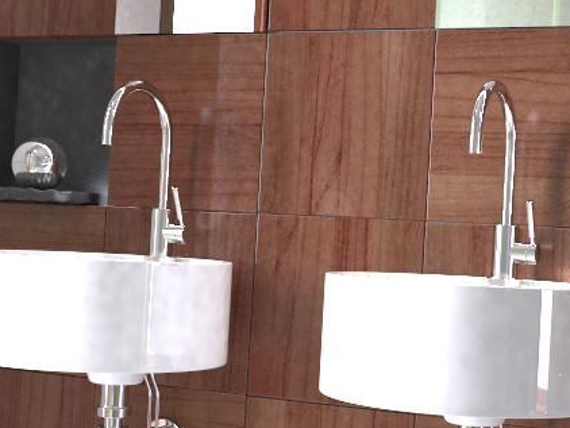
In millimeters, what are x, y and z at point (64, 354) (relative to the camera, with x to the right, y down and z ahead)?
(-320, 205, 1790)

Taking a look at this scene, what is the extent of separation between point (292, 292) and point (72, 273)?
1.41 ft

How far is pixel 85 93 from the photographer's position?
2434 mm

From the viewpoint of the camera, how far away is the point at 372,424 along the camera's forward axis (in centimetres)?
199

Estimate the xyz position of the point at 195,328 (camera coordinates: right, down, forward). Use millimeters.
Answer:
(-137, 177, 1868)

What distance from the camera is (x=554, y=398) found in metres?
1.51

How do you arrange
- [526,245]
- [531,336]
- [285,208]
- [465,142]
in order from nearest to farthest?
[531,336]
[526,245]
[465,142]
[285,208]

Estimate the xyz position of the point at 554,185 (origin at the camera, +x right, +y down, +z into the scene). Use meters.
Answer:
(0.42, -0.04, 1.86)

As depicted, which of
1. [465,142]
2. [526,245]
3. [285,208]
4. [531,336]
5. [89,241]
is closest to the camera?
[531,336]

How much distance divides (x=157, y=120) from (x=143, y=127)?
3cm

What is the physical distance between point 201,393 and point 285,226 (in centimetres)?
34

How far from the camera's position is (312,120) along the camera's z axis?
207cm

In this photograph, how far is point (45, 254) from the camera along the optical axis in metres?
2.15

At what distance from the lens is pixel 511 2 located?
1.90m

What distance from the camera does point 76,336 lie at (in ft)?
5.87

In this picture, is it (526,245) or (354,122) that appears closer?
(526,245)

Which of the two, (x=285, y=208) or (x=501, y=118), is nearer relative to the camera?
(x=501, y=118)

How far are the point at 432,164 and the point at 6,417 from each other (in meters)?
0.98

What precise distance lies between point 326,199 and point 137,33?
50 centimetres

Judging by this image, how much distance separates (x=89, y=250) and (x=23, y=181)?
178 millimetres

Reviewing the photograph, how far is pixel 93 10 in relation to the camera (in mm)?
2287

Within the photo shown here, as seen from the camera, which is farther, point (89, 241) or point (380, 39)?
point (89, 241)

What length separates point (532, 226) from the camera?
5.91 ft
